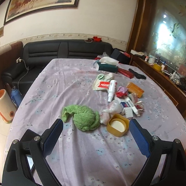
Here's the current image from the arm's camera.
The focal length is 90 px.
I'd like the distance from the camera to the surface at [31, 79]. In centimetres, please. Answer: Maybe 103.4 cm.
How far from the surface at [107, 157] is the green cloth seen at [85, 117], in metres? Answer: Best guess: 0.129 m.
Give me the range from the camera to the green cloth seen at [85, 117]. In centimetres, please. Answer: The depth is 23.2 cm.
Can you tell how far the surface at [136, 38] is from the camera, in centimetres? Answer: Approximately 112.9 cm.
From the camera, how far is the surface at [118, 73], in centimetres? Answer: The surface at [118, 73] sits about 63.5 cm away.
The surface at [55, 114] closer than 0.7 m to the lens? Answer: yes
